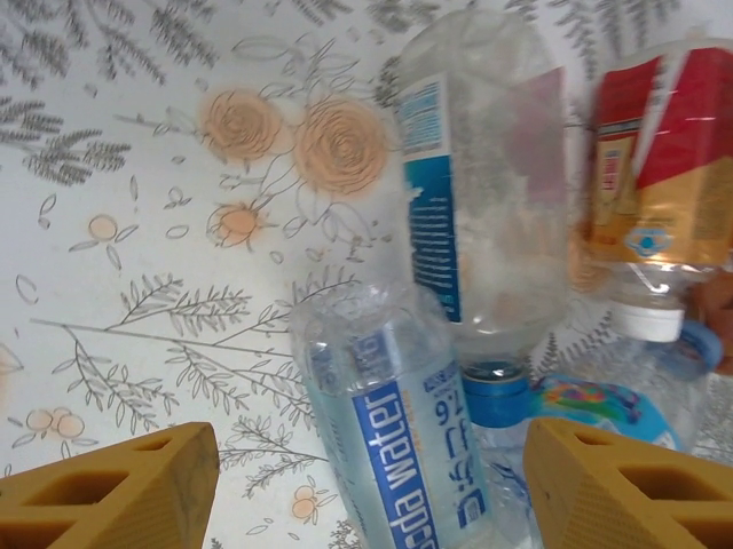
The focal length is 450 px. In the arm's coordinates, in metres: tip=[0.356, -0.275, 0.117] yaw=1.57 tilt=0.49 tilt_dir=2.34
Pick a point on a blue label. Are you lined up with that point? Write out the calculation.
Blue label: at (433, 235)
Spot straight below the gripper: (305, 361)
Gap right in the picture ≈ 0.054 m
Gap up in the picture ≈ 0.040 m
Picture right, in the arm's axes = (cos(yaw), sin(yaw)) = (cos(1.57), sin(1.57)) = (0.001, 1.000)
Picture up, in the arm's axes = (-sin(yaw), cos(yaw)) = (-1.000, 0.001)
Move = gap right * picture right + gap up * picture up = 0.054 * (0.001, 1.000) + 0.040 * (-1.000, 0.001) = (-0.040, 0.054) m
Goal = tip + move = (0.356, -0.275) + (-0.040, 0.054) = (0.316, -0.221) m
Length of the move = sqrt((-0.040)^2 + 0.054^2) = 0.067 m
Lined up (within 0.02 m)? 0.067 >= 0.02, so no
